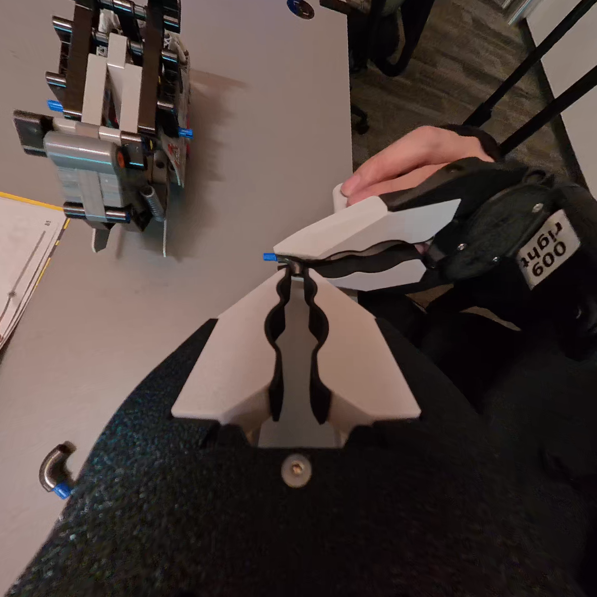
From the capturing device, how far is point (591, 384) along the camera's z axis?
174mm

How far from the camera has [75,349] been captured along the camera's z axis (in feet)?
0.505

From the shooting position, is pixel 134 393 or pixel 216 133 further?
pixel 216 133

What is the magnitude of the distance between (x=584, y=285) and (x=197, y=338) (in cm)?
18.0

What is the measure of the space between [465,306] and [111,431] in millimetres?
392

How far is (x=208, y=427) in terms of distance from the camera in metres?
0.062

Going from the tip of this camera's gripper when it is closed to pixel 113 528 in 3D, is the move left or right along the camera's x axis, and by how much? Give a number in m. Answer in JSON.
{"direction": "left", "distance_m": 0.032}

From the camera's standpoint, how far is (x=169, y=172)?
0.551 ft

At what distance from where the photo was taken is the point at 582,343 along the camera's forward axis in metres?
0.121

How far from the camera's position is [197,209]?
0.201 meters

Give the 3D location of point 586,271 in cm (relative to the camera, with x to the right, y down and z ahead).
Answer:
(14.0, -1.3, 12.2)

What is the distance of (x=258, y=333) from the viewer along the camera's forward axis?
0.090 metres

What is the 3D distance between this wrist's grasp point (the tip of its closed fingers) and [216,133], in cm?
17.0

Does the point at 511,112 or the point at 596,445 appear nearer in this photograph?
the point at 596,445

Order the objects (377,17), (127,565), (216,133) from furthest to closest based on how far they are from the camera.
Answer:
(377,17)
(216,133)
(127,565)

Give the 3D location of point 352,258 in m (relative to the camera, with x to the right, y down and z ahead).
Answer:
(0.035, -0.026, 0.165)

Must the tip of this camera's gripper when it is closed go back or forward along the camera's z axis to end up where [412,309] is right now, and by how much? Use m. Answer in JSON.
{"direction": "forward", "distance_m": 0.181}

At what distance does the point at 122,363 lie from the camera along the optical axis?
0.159m

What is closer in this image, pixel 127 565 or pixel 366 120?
pixel 127 565

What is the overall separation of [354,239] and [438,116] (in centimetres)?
207.4

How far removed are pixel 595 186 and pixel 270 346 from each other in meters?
2.891

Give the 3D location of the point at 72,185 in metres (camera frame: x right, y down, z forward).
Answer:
(-0.098, -0.049, 0.108)

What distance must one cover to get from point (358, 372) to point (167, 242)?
0.174 meters

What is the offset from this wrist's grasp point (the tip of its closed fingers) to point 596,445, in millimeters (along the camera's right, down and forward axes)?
(190, 108, 7)

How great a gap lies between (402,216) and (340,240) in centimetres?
3.4

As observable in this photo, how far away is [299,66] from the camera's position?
0.280 metres

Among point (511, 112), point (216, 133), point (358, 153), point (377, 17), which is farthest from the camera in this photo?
point (511, 112)
